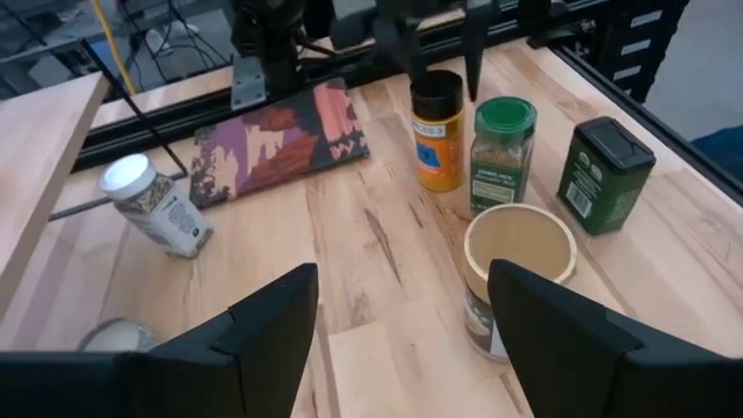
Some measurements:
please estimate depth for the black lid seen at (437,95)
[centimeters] The distance between the lens and the black lid seen at (437,95) is 30.3 cm.
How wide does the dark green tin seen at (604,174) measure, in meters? Width-wise, the dark green tin seen at (604,174) comes in at 0.061 m.
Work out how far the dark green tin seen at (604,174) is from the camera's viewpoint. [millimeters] The dark green tin seen at (604,174) sits 277 mm from the camera.
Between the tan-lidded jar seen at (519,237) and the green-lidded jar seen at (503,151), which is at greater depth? Given the tan-lidded jar seen at (519,237) and the green-lidded jar seen at (503,151), the farther one from the lens is the green-lidded jar.
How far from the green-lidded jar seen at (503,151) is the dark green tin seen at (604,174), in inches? From the dark green tin seen at (604,174) to the green-lidded jar seen at (503,151) it is 3.0 in.
